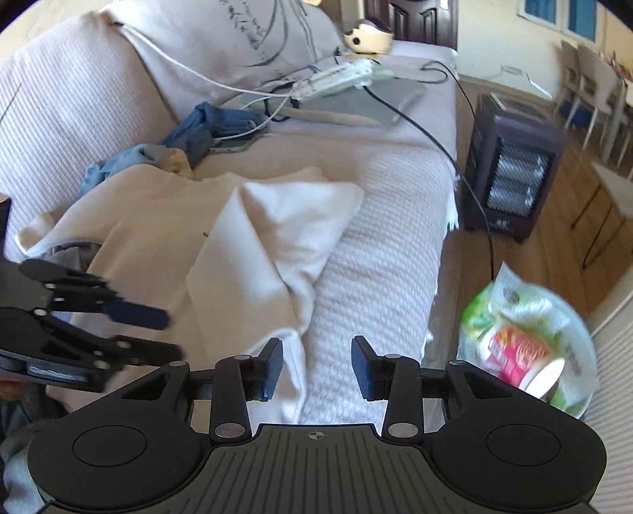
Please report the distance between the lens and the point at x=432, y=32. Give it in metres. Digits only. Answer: 2.226
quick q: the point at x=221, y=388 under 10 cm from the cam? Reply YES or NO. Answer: YES
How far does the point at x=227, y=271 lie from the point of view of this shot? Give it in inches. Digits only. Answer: 11.6
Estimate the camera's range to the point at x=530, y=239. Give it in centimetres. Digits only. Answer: 83.8
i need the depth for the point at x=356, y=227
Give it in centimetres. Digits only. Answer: 33.8
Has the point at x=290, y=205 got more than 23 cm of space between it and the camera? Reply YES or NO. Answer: YES
